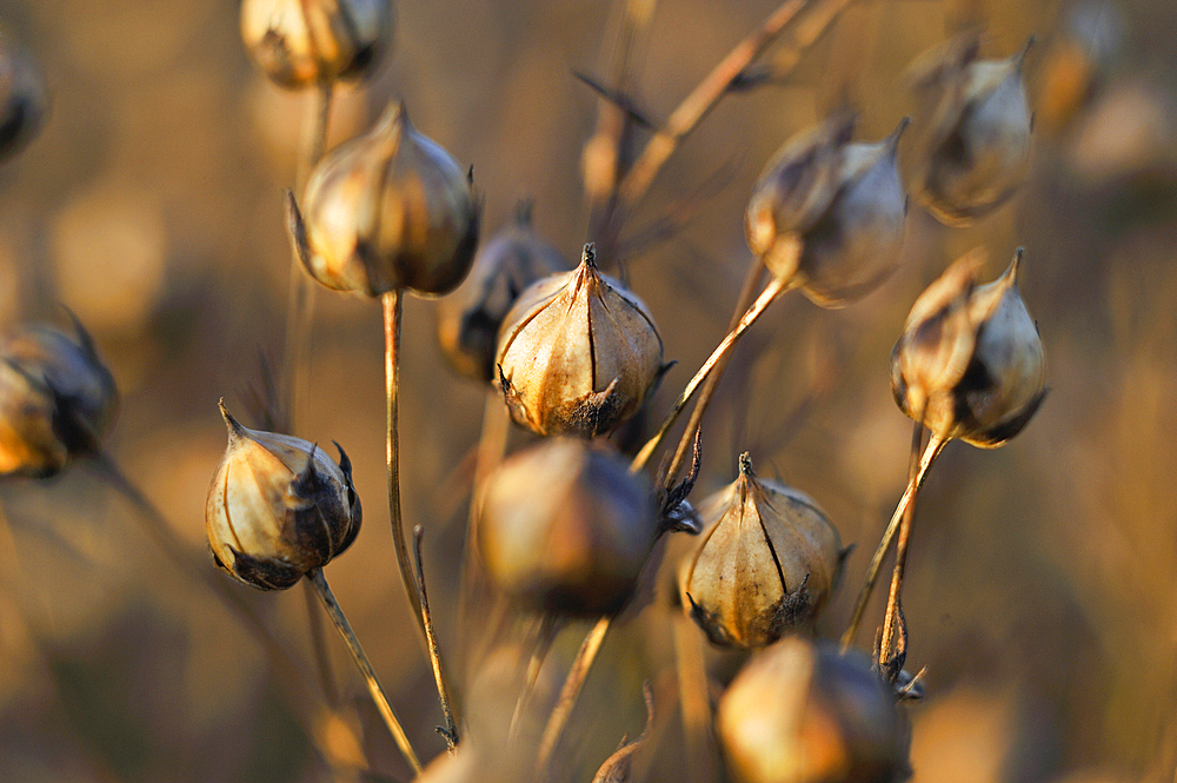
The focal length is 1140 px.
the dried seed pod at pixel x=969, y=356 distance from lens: 0.050 m
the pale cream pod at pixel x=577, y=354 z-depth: 0.048 m
